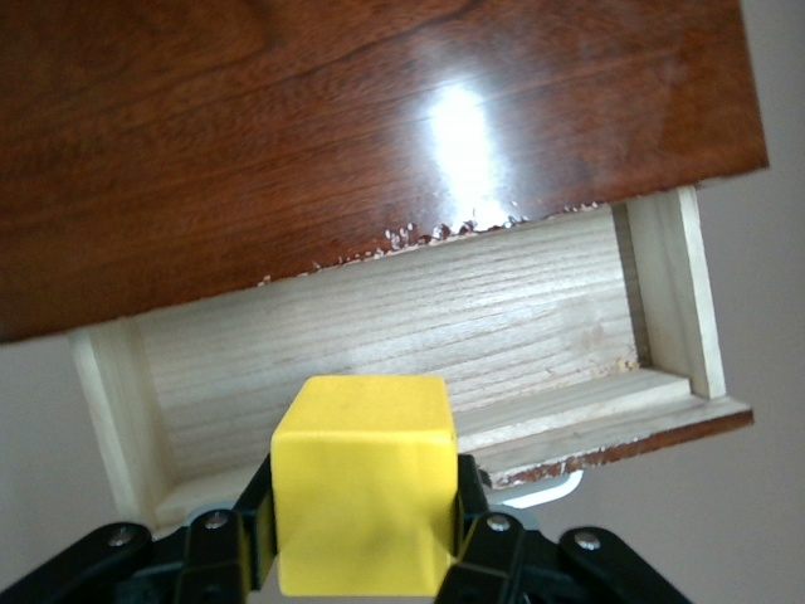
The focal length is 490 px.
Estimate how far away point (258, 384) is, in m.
0.287
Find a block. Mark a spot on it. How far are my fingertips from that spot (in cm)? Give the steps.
Where the fingertips would meet: at (373, 481), depth ≈ 16.4 cm
Block: at (365, 497), depth ≈ 12.9 cm
Forward = object depth - fingertip depth = 12.9 - 16.4 = -3.5 cm
Right of the fingertips ≈ 0.0 cm
Down from the fingertips ≈ -0.8 cm
Straight-line distance = sqrt(forward^2 + right^2 + down^2) = sqrt((-3.5)^2 + 0.0^2 + (-0.8)^2) = 3.6 cm
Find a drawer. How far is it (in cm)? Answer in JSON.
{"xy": [415, 346], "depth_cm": 29.2}
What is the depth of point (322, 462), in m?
0.127
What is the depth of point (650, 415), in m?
0.256
